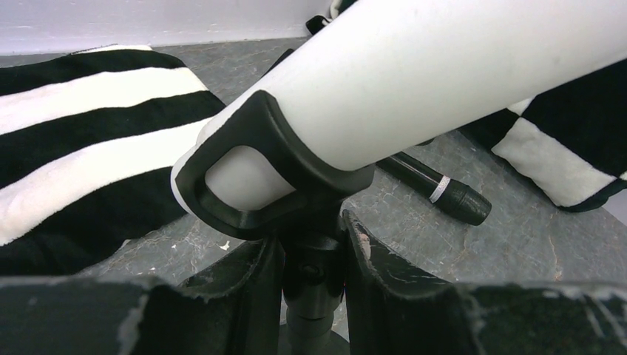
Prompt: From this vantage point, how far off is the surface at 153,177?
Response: roughly 11.4 inches

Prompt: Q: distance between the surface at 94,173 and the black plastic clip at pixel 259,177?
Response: roughly 10.3 inches

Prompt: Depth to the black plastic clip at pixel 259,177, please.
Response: roughly 3.2 inches

